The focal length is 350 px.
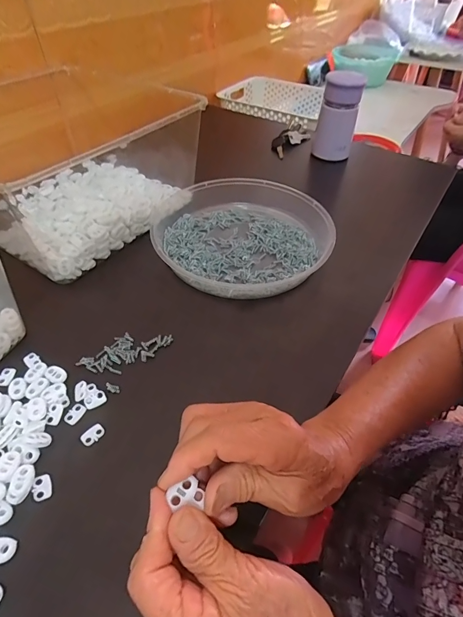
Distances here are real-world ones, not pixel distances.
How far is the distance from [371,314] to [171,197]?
34.4cm

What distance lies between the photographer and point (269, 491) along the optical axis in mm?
208

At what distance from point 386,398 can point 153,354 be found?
22.1 cm

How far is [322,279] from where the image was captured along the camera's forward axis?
17.30 inches

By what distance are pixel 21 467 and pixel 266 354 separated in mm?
234

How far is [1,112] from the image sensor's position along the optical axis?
0.56m

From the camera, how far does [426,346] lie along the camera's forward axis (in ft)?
1.07

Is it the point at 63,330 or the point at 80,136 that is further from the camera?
the point at 80,136

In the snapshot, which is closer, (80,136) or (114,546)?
(114,546)

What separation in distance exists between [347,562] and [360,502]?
54 mm

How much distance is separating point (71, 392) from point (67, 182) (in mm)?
414

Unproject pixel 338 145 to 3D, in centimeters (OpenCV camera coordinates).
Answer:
(19.5, -29.7, 63.6)

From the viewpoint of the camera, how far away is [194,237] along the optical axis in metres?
0.49

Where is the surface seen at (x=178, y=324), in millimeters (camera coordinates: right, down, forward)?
(-58, 18, 382)

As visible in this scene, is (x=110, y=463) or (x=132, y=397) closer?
(x=110, y=463)

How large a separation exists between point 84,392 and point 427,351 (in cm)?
31.9

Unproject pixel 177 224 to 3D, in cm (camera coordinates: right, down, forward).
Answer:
(-7.8, -12.2, 50.4)

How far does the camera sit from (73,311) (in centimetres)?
39.6

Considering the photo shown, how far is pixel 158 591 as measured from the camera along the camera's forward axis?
170mm

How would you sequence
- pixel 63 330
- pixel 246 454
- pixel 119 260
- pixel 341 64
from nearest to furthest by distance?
1. pixel 246 454
2. pixel 63 330
3. pixel 119 260
4. pixel 341 64

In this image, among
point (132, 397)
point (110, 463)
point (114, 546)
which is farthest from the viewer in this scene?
point (132, 397)

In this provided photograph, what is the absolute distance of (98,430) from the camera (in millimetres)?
305

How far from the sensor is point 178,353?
0.36 m
